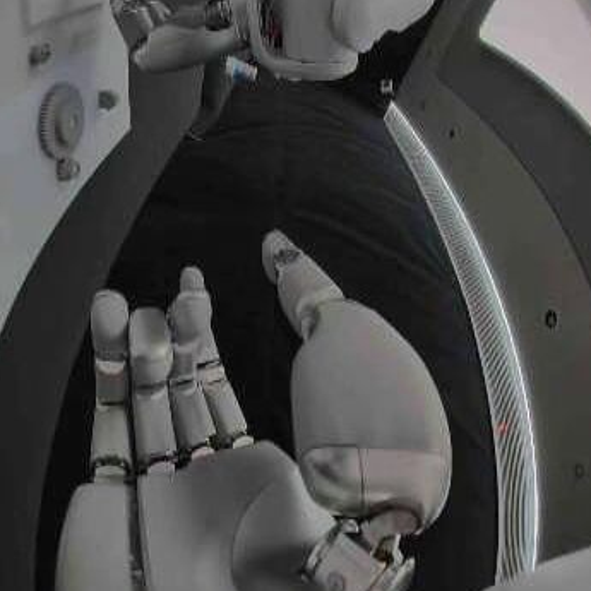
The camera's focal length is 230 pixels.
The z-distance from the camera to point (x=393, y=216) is 137.9 centimetres.
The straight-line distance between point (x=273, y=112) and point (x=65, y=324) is 159.8 centimetres.
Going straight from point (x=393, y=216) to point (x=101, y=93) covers 148.1 centimetres.
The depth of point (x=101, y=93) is 17.1 centimetres.
